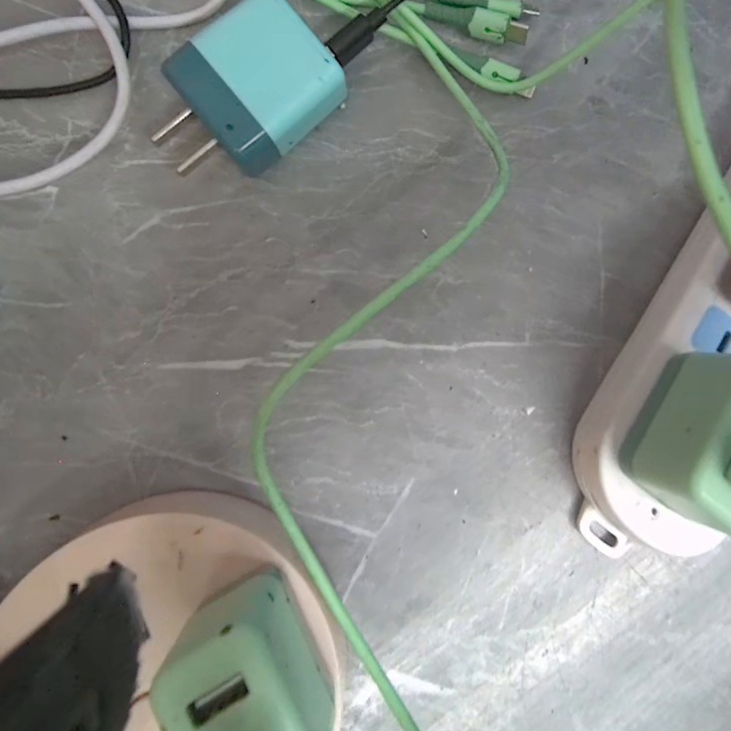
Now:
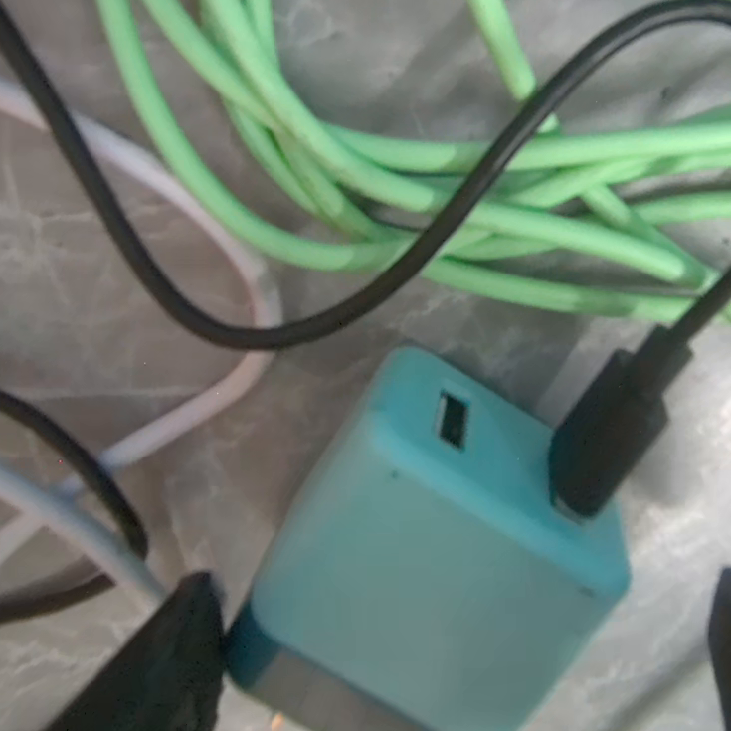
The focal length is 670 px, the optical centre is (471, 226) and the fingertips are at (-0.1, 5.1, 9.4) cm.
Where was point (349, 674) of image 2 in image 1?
[220, 74]
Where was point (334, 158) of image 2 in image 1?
out of view
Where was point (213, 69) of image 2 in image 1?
out of view
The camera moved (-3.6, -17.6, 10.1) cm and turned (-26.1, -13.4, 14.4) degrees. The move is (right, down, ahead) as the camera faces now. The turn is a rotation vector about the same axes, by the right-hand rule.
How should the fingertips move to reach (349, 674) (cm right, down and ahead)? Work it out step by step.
In image 1: (220, 74)
Lens distortion: small
With the camera's turn undone = (220, 74) rotated by (26.1, 13.4, -14.4) degrees = (279, -219)
Shift in y = -219 - 674 = -893 px
Pixels from centre = -219 - 226 = -445 px
Depth = (focal length · move down - pixels from centre · move ahead) / shift = (670 · (-17.6) - (-445) · 10.1) / (-893) = (-11792 - (-4494.5)) / (-893) = -7297.5 / (-893) = 8.2 cm
Right of the camera ≈ -1.5 cm
Down from the camera ≈ 5.1 cm
Offset = (right, down, depth) - fingertips = (-1.5, 5.1, 8.2) - (-0.1, 5.1, 9.4) = (-1.4, 0.0, -1.2) cm
Between the fingers? yes
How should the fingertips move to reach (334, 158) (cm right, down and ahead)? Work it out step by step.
In image 1: out of view, so can't triangulate
Depth by eye ≈ 8.0 cm
Right of the camera = (x - centre x) · depth / focal length = (334 - 471) · 8.0 / 670 = -1.6 cm
Down from the camera = (y - centre y) · depth / focal length = (158 - 226) · 8.0 / 670 = -0.8 cm
Offset = (right, down, depth) - fingertips = (-1.6, -0.8, 8.0) - (-0.1, 5.1, 9.4) = (-1.5, -5.9, -1.4) cm
Between the fingers? no
